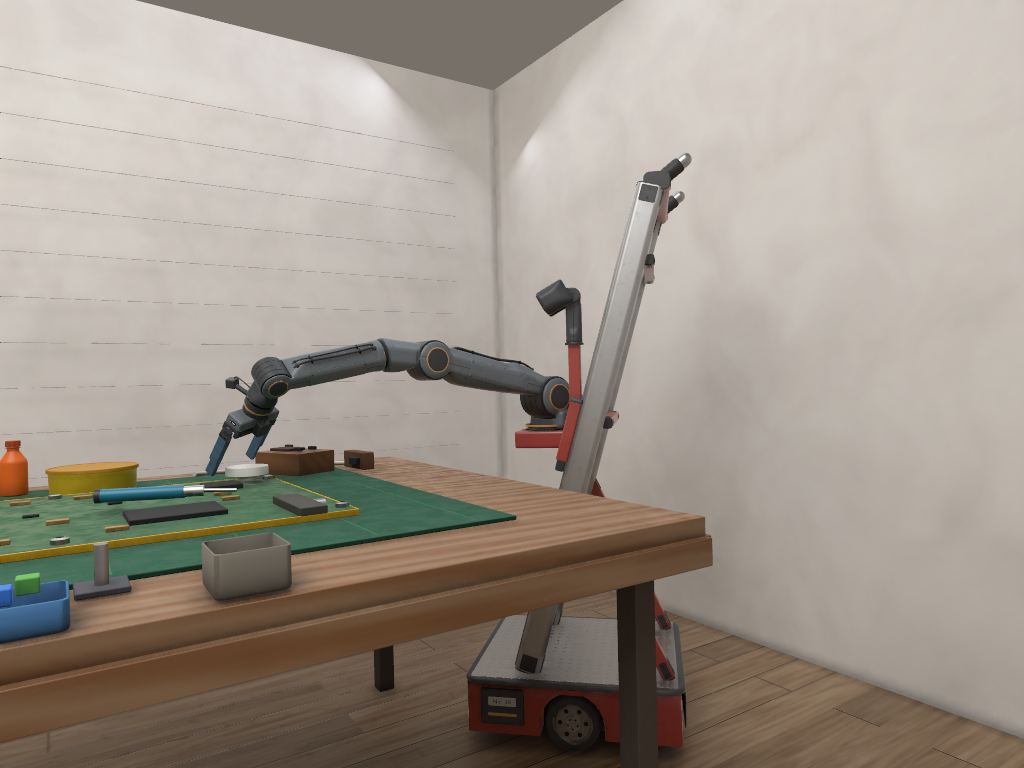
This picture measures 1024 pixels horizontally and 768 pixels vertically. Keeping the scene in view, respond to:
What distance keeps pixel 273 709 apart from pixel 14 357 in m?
1.781

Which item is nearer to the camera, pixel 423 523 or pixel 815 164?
pixel 423 523

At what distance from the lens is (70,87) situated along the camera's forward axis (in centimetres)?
286.2

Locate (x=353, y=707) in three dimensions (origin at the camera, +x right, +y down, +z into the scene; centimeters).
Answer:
(-49.2, 100.5, 213.8)

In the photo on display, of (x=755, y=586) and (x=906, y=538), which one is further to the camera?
(x=755, y=586)

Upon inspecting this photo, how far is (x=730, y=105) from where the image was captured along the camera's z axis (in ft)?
8.592

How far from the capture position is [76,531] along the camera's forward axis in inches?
44.81

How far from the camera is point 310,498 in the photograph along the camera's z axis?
4.338 feet

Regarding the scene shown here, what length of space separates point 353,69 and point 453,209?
0.865 m

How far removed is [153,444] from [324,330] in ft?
3.056

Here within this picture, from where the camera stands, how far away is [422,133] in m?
3.757

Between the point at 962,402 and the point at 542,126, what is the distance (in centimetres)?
244.4

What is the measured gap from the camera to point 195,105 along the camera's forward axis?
10.258 feet

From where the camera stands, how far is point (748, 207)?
8.403 ft

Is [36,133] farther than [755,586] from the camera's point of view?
Yes

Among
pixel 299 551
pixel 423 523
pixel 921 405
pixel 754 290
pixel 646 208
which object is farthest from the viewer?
pixel 754 290

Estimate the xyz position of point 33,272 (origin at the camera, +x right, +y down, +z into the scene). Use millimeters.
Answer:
(-1936, -451, 2786)

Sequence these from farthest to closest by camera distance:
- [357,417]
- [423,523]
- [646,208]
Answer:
[357,417]
[646,208]
[423,523]

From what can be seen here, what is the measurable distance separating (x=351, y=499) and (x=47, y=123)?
2.450 m

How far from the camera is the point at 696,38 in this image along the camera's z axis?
274.9 cm

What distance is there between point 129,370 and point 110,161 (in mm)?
895

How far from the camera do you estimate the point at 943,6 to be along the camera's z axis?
78.34 inches

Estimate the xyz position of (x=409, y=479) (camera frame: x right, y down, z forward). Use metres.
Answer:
(-0.268, 0.250, 1.801)
